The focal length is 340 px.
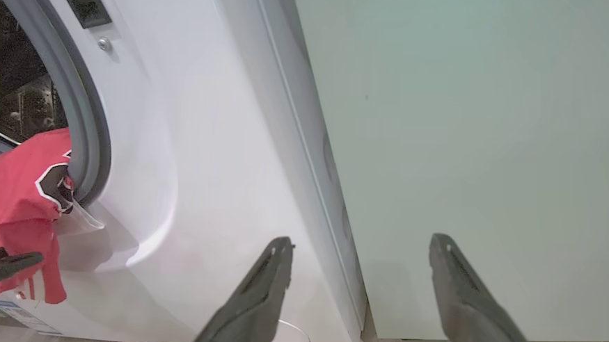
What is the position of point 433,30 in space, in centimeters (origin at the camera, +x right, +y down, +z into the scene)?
(7.1, -7.7, 18.3)

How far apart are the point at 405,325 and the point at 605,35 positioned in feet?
1.13

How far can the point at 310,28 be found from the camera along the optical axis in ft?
0.65

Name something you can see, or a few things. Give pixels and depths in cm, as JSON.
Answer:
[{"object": "grey gasket", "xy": [76, 114], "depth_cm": 30.0}, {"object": "pale green cabinet", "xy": [540, 114], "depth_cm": 19.5}]

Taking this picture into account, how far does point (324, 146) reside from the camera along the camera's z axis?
25.9 cm

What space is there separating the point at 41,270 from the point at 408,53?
0.41 m

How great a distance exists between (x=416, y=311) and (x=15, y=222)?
15.84 inches

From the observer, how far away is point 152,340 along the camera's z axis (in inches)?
22.13

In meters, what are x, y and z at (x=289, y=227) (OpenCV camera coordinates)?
(-0.013, 0.051, 0.305)

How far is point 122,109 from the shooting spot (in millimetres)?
289

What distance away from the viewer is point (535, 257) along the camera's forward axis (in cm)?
27.1

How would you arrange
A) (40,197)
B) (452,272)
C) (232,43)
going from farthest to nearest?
(40,197), (232,43), (452,272)

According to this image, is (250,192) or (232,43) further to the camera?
(250,192)

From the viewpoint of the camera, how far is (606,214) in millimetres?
227

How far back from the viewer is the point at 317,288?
0.36 m

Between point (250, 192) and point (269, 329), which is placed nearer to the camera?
point (269, 329)

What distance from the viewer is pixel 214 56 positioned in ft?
0.72

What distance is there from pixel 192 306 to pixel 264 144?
29.7 cm
